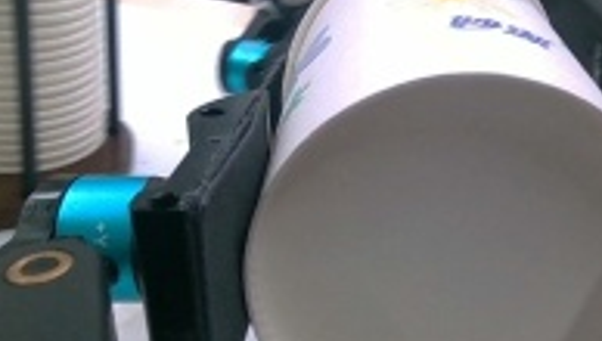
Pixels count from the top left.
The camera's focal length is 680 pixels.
Question: At what distance from the camera does point (553, 57) appear?
Answer: I'd estimate 8.4 centimetres.

Question: How far does the camera sit from point (479, 178)?
Answer: 7.9 centimetres or so.

Question: Looking at this photo, is point (318, 41) or point (221, 280) farther from where the picture was taken?
Answer: The more distant is point (318, 41).

Question: Please estimate how far point (553, 57) lies from point (215, 88).
Answer: Just about 37.2 centimetres.

Question: Report the depth value at point (159, 110).
Answer: Close to 40.9 centimetres.

Question: In this picture, how far from the camera is point (215, 88)?
Answer: That's 44.4 centimetres.

Question: how far away is point (380, 131) from the camera in this shot
Answer: Around 7.9 centimetres.

Question: How far would I have to move to get from point (479, 178) to point (221, 280) in a straight line?
Answer: About 3.3 centimetres.

